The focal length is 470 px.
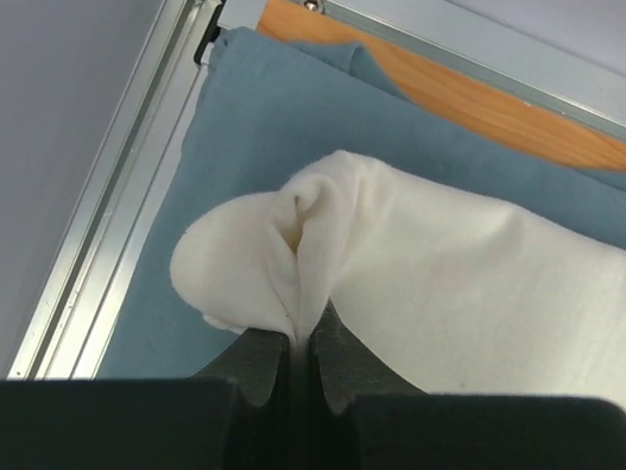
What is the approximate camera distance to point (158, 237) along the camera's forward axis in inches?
6.08

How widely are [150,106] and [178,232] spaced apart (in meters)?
0.101

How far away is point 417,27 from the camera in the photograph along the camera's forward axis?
0.206 metres

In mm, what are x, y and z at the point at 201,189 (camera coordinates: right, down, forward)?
(-38, -15, 157)

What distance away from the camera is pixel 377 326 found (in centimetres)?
14.6

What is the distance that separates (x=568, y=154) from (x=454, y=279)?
0.087 metres

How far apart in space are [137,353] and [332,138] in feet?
0.327

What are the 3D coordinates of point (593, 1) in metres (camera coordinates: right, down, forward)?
(0.109, -0.090, 0.181)

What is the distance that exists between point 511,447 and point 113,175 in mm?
227

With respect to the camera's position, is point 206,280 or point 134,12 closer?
point 206,280

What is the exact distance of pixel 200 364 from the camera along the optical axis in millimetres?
156

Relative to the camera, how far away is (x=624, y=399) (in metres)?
0.160

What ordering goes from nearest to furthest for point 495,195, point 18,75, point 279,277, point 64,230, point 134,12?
1. point 279,277
2. point 18,75
3. point 495,195
4. point 134,12
5. point 64,230

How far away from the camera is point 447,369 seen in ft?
0.490

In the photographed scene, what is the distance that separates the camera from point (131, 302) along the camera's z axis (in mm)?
153

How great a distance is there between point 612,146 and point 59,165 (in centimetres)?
23.0

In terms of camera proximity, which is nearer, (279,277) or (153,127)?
(279,277)

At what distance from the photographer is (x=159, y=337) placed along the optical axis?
154 millimetres

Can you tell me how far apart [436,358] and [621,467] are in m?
0.122

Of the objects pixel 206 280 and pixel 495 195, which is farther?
pixel 495 195

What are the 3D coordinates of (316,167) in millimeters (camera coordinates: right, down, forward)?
(1, -20, 135)

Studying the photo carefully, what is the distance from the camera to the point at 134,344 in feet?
0.502

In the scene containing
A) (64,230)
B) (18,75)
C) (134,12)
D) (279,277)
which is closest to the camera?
(279,277)
